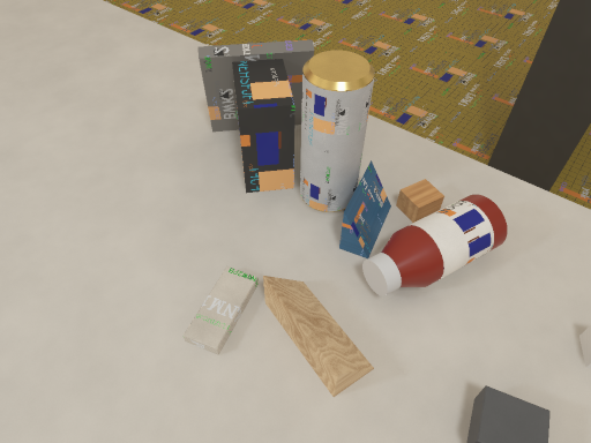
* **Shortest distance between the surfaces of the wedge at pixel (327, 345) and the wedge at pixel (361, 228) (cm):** 4.6
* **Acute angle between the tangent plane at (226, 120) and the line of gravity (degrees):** 15
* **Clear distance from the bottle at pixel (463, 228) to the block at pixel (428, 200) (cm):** 1.6
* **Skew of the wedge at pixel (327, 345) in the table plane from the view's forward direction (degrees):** 35
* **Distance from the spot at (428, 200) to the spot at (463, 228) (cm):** 6.2
